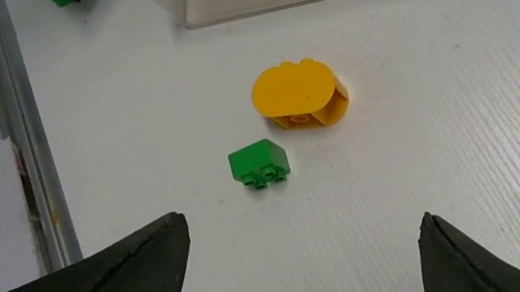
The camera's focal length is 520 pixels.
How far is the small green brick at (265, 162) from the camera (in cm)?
37.7
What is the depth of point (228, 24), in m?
0.439
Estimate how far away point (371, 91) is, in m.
0.378
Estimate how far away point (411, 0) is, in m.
0.384
